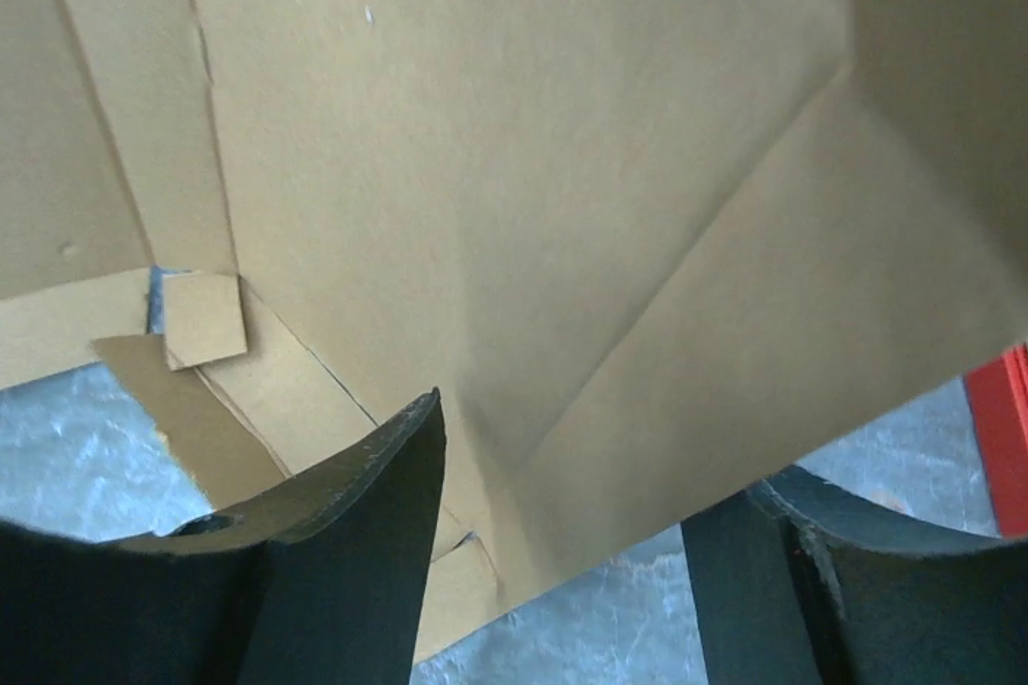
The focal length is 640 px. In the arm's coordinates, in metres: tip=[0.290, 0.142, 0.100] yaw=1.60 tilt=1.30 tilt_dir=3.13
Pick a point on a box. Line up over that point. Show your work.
Box: pixel (508, 200)
Spot straight below the gripper: (556, 406)
Offset right in the image ≈ -0.016 m
Offset up in the image ≈ 0.019 m
Image right, in the arm's axes = (cos(yaw), sin(yaw)) = (cos(1.60), sin(1.60)) = (-0.029, 1.000)
Image up, in the arm's axes = (-sin(yaw), cos(yaw)) = (-1.000, -0.029)
Move = offset right · image right + offset up · image up = -0.016 · (-0.029, 1.000) + 0.019 · (-1.000, -0.029) = (-0.019, -0.017) m
New position = tip + move = (0.290, 0.142) + (-0.019, -0.017) = (0.271, 0.125) m
Length of the move = √((-0.019)² + (-0.017)²) = 0.025 m
Already lined up (within 0.02 m)? 0.025 ≥ 0.02, so no
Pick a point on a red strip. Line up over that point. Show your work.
Red strip: pixel (1008, 414)
Spot straight below the gripper: (556, 406)
Offset right in the image ≈ 0.196 m
Offset up in the image ≈ 0.027 m
Image right, in the arm's axes = (cos(yaw), sin(yaw)) = (cos(1.60), sin(1.60)) = (-0.029, 1.000)
Image up, in the arm's axes = (-sin(yaw), cos(yaw)) = (-1.000, -0.029)
Move = offset right · image right + offset up · image up = 0.196 · (-0.029, 1.000) + 0.027 · (-1.000, -0.029) = (-0.033, 0.195) m
New position = tip + move = (0.290, 0.142) + (-0.033, 0.195) = (0.257, 0.337) m
Length of the move = √((-0.033)² + 0.195²) = 0.198 m
Already lined up (within 0.02 m)? 0.198 ≥ 0.02, so no
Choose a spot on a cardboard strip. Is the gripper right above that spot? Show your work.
Cardboard strip: pixel (19, 339)
Spot straight below the gripper: (556, 406)
Offset right in the image ≈ -0.167 m
Offset up in the image ≈ 0.036 m
Image right, in the arm's axes = (cos(yaw), sin(yaw)) = (cos(1.60), sin(1.60)) = (-0.029, 1.000)
Image up, in the arm's axes = (-sin(yaw), cos(yaw)) = (-1.000, -0.029)
Move = offset right · image right + offset up · image up = -0.167 · (-0.029, 1.000) + 0.036 · (-1.000, -0.029) = (-0.031, -0.168) m
New position = tip + move = (0.290, 0.142) + (-0.031, -0.168) = (0.259, -0.026) m
Length of the move = √((-0.031)² + (-0.168)²) = 0.171 m
Lined up (within 0.02 m)? 0.171 ≥ 0.02, so no
